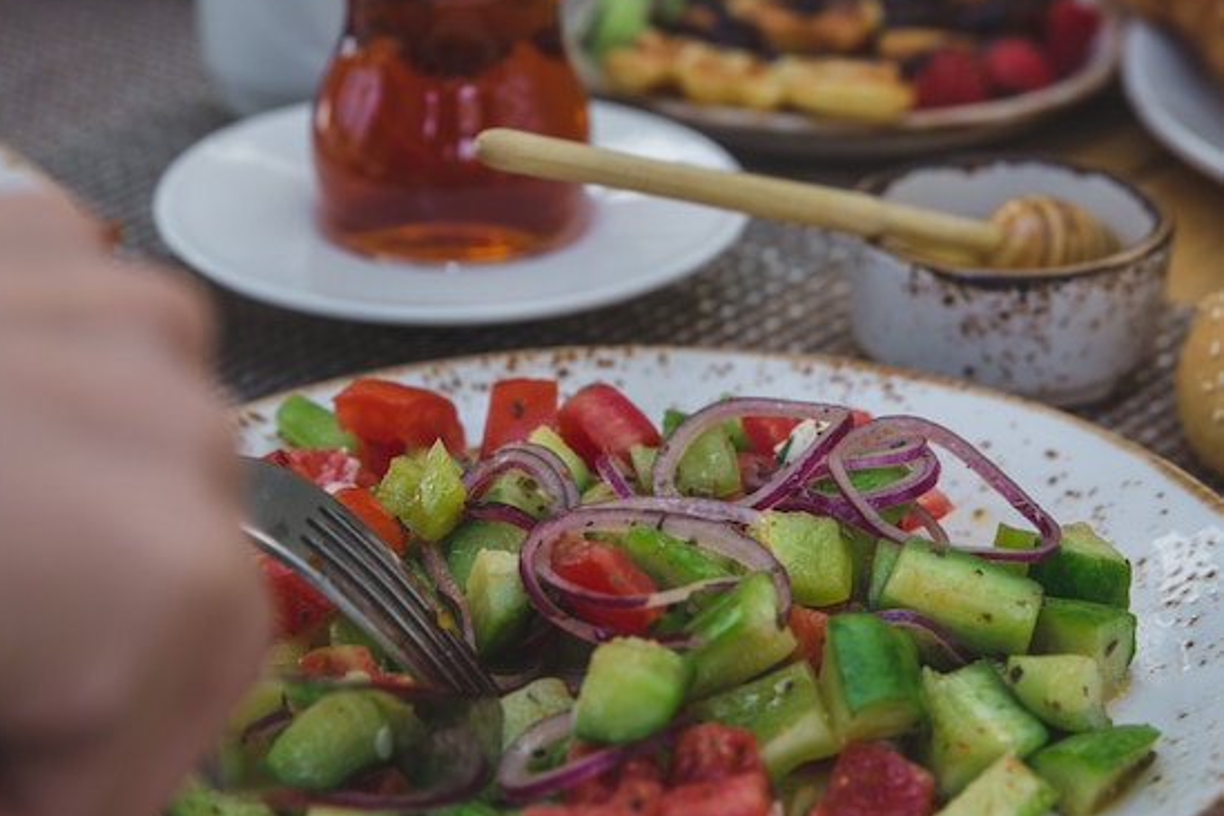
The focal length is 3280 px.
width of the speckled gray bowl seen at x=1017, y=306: 60 millimetres.
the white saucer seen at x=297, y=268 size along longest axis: 118 millimetres.
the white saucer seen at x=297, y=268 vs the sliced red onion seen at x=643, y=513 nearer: The sliced red onion.
